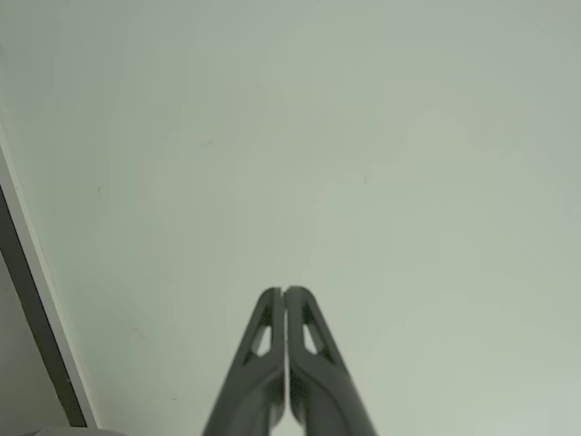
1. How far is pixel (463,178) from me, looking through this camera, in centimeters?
Around 65.8 centimeters.
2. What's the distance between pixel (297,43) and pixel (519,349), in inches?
About 27.0 inches, straight-line.
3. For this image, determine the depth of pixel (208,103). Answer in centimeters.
I'd say 61.3 centimeters.
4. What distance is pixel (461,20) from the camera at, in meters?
Somewhere near 0.569 meters.
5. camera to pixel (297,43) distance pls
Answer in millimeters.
Maybe 581 millimeters.
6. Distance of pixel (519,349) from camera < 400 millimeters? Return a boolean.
False
